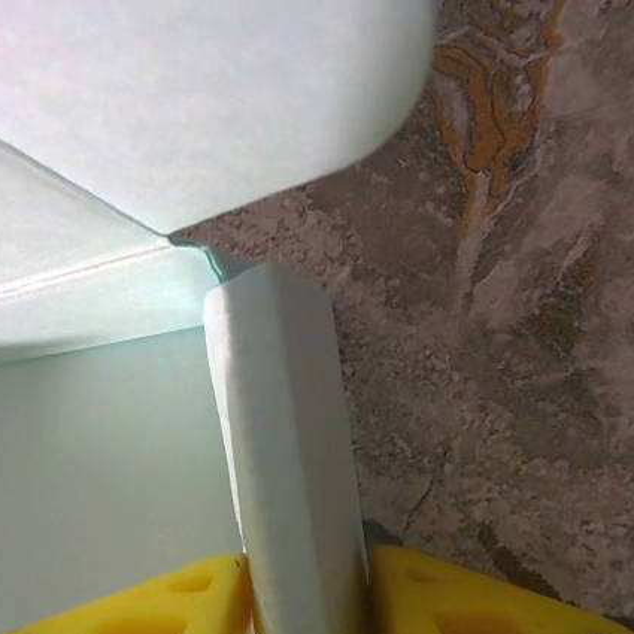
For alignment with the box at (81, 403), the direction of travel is left.
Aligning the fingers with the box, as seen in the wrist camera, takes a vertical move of 0.3 in up.
